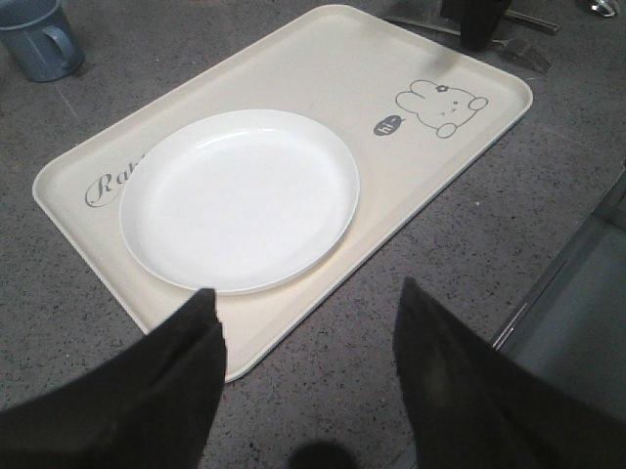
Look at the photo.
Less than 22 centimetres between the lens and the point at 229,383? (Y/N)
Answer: N
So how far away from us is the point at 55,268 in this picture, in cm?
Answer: Approx. 36.3 centimetres
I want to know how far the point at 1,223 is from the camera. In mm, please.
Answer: Approx. 396 millimetres
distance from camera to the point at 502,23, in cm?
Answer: Approx. 50.8 centimetres
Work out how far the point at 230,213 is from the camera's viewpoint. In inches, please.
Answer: Approx. 14.8 inches
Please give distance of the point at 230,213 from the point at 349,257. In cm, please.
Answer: Approx. 10.2 centimetres
